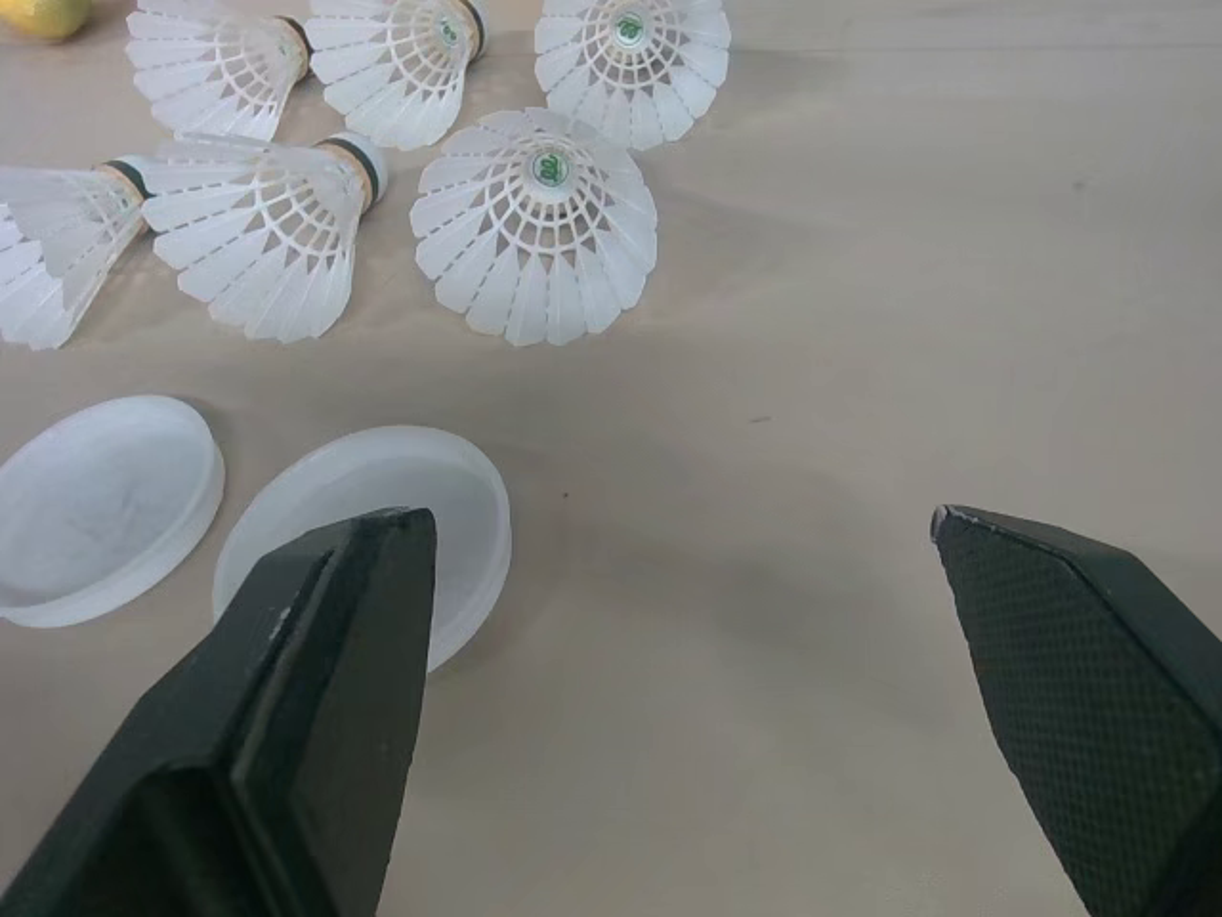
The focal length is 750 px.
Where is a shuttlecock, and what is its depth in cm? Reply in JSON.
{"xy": [537, 214], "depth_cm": 19.9}
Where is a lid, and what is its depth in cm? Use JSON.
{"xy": [107, 501], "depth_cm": 18.2}
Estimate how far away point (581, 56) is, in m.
0.24
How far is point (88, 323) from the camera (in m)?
0.23
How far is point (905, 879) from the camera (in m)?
0.09
